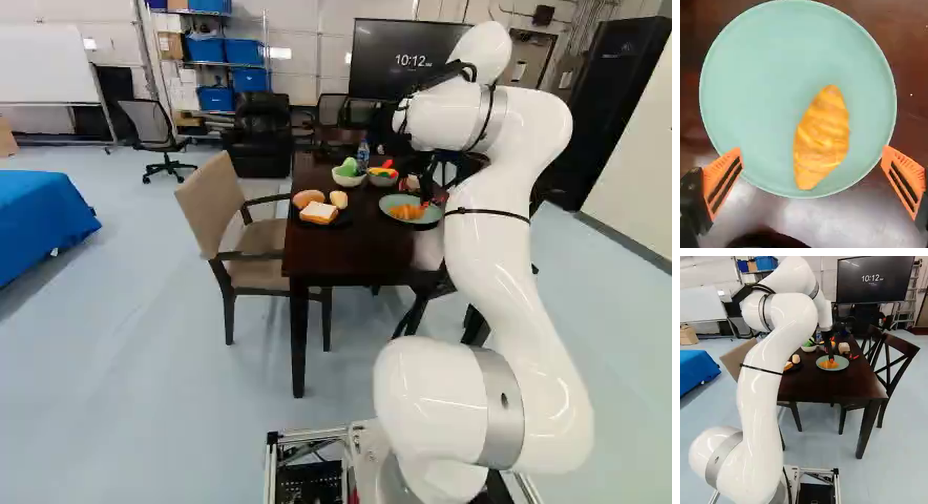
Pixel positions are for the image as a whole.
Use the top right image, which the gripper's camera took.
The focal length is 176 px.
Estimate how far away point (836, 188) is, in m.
0.247
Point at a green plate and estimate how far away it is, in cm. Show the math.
Position in the image: (753, 72)
Endpoints: (726, 25), (870, 170)
Apparent span = √((870 - 726)² + (170 - 25)²) = 204 px
Actual span ≈ 25.5 cm
Distance from the camera = focal length · actual span / apparent span = 176 · 25.5 / 204 = 22.0 cm
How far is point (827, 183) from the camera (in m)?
0.251
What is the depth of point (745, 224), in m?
0.309
